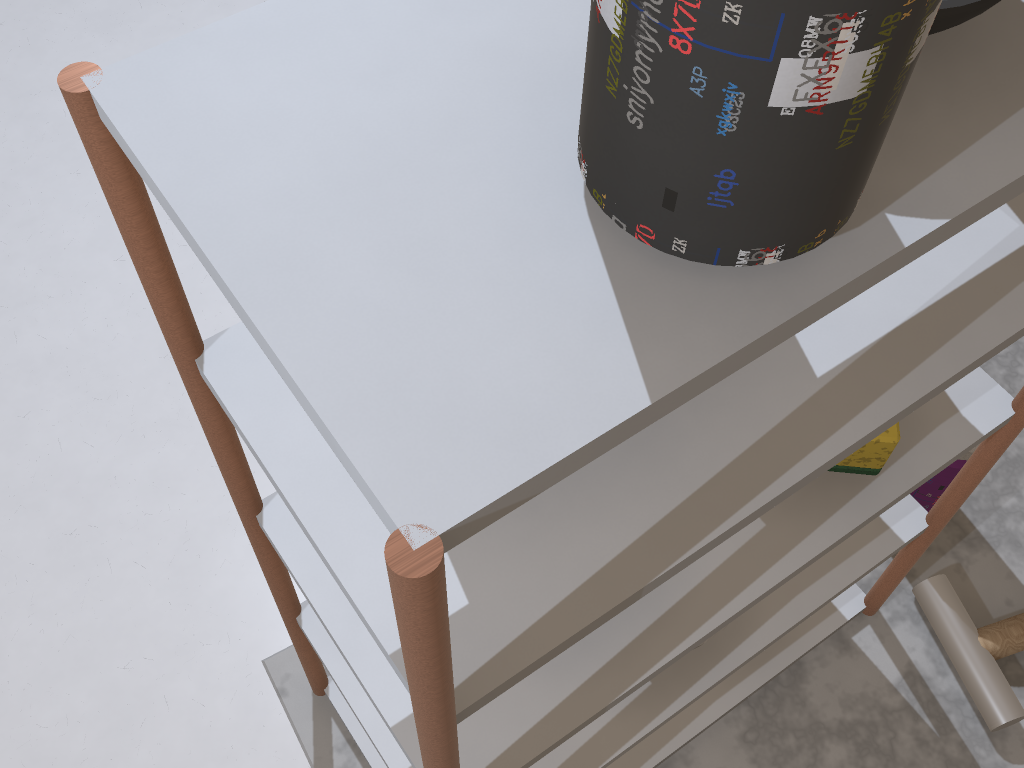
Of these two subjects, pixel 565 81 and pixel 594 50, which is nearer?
pixel 594 50

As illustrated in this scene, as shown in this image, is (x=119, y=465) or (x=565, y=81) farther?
(x=119, y=465)

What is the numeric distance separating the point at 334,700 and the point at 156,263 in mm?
473

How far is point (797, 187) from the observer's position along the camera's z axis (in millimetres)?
258

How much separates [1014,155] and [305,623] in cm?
48.6

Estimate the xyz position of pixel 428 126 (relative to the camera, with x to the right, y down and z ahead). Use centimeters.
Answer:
(-2.3, -7.2, 31.4)

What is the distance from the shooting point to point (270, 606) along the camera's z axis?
1563 millimetres

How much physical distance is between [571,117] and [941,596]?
62.2 centimetres

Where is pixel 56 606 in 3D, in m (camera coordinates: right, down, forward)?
(-0.635, 0.310, 1.556)

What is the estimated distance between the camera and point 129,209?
360 mm

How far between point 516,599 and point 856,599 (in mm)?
517

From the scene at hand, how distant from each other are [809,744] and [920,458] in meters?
0.29

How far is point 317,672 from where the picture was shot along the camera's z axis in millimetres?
751

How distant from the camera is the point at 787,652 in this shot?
804mm

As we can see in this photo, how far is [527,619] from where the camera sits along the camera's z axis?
38.0cm

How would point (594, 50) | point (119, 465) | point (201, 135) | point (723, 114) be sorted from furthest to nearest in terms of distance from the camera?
1. point (119, 465)
2. point (201, 135)
3. point (594, 50)
4. point (723, 114)

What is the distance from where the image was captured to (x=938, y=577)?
82.1cm

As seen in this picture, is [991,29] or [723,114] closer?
[723,114]

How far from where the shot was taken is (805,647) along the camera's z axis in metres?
0.81

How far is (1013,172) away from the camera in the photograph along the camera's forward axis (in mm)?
309

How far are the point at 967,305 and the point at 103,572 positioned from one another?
139.6cm

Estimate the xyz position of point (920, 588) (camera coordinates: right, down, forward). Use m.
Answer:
(0.301, 0.151, 0.823)

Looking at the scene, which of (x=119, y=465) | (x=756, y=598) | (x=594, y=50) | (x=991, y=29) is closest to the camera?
(x=594, y=50)
